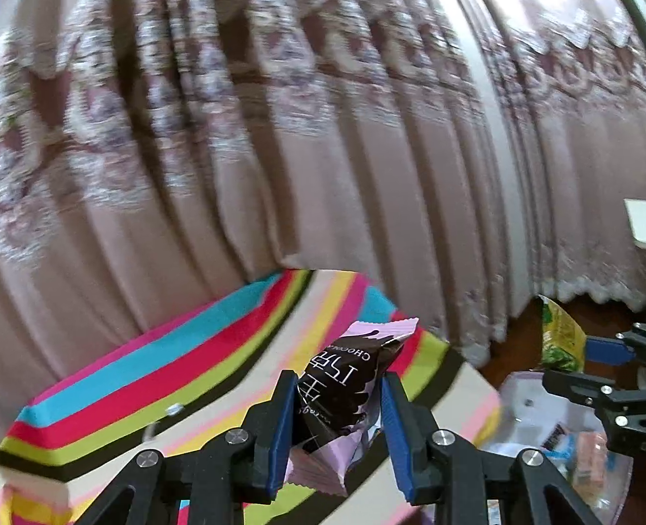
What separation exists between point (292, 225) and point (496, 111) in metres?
1.276

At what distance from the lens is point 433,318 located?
95.9 centimetres

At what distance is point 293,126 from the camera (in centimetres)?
65.9

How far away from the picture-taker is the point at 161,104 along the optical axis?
54.7 cm

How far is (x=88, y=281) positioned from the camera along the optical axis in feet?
1.740

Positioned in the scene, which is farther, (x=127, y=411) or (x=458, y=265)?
(x=458, y=265)

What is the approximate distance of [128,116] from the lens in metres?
0.511

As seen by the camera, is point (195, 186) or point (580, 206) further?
point (580, 206)

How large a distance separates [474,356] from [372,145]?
93.0 cm

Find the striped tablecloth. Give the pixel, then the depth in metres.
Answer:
(144, 389), 0.569 metres

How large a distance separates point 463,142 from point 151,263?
1083 millimetres

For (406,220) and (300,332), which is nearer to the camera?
(300,332)

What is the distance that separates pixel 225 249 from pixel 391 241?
45.9 cm

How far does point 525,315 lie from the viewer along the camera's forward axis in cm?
144.1

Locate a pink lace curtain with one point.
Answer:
[292, 132]

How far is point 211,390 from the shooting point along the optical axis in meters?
0.604

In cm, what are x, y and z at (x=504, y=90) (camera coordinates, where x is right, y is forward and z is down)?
(92.5, 120.4, -94.8)

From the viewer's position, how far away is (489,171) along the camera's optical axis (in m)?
1.114

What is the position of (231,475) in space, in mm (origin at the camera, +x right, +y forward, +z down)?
(-24, 60, 52)

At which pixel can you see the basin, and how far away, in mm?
(524, 404), 424 mm
